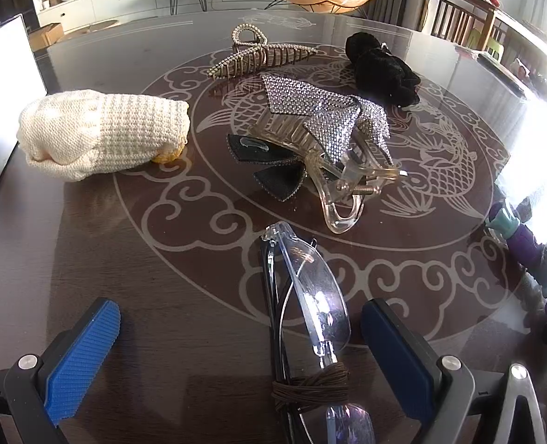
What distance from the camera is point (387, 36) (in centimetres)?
38.8

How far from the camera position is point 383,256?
0.455 feet

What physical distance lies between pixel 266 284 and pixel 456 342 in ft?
0.34

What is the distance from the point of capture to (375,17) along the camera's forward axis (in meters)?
2.00

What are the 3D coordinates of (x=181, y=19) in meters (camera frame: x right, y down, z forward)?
(-0.138, -0.329, 0.362)

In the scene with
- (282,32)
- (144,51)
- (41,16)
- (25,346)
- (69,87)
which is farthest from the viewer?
(41,16)

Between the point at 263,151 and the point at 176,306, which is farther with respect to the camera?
the point at 263,151

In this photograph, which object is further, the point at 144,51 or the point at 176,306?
the point at 144,51

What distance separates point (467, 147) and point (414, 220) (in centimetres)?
13.0

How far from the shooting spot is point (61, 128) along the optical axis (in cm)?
11.3

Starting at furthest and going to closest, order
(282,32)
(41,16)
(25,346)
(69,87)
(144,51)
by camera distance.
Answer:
(41,16)
(282,32)
(144,51)
(69,87)
(25,346)

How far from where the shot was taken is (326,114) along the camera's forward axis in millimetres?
114

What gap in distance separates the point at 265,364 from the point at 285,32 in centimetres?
38.3

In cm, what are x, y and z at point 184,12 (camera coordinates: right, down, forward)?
(-72.8, -186.4, 195.8)

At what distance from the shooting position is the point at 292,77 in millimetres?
241

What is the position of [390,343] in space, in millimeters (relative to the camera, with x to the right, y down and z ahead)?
(41, 42, 87)

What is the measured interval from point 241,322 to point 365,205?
0.308 feet

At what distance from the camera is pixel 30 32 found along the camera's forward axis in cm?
146.6

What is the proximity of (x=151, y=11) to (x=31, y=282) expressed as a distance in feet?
9.13

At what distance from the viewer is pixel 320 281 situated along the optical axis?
0.12m

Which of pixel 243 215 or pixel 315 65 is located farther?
pixel 315 65

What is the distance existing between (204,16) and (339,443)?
523 mm

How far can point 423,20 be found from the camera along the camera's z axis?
5.519 ft
